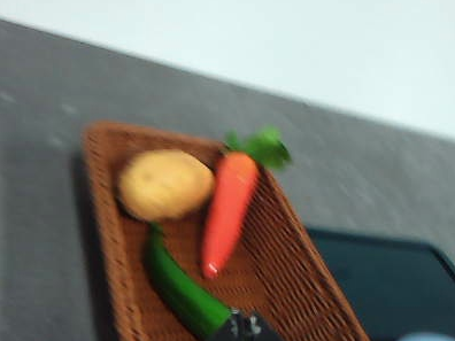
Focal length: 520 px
**Question:** After giving the photo a quarter turn to the left, is the gripper above or below the long dark-green pepper at <182, 288>?
Options: above | below
**Answer:** above

**Question:** If the image is covered over from the top downward, is the long dark-green pepper at <182, 288> hidden before the orange carrot at <226, 210>?
Options: yes | no
**Answer:** no

